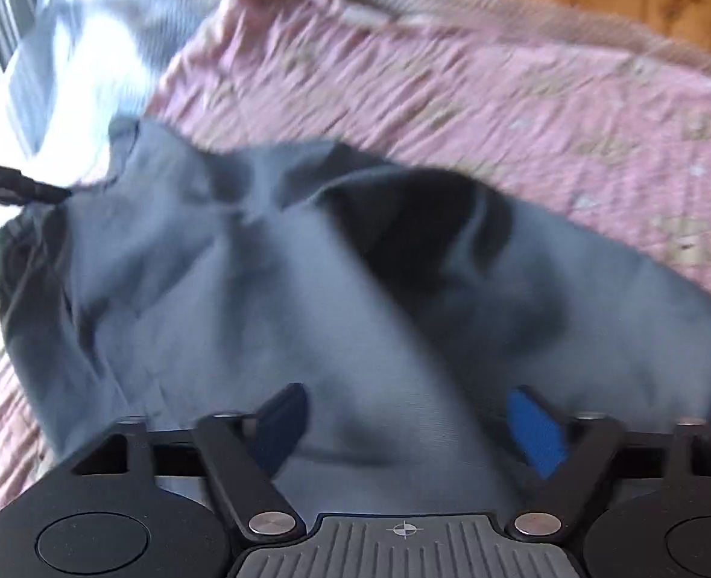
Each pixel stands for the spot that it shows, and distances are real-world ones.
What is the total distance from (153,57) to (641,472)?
2.785 ft

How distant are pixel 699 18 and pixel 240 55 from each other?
55.5cm

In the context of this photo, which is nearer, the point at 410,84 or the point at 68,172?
the point at 410,84

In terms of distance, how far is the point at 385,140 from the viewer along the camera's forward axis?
37.1cm

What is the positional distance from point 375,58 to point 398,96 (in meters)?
0.104

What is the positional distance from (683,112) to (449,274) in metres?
0.285

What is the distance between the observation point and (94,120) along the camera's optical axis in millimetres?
699

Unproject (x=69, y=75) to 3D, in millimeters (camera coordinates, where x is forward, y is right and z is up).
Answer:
(689, -581, 418)

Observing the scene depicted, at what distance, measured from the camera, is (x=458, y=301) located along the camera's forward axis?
0.239 meters

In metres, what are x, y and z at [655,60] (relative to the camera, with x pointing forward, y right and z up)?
(0.337, 0.290, 0.235)

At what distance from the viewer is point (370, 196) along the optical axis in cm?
25.8

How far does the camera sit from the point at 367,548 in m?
0.054

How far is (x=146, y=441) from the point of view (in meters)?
0.083

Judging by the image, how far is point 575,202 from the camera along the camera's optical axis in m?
0.274

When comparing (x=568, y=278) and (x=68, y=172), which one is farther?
(x=68, y=172)

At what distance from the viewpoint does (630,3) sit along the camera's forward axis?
32.9 cm

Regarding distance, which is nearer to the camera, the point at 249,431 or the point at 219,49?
the point at 249,431
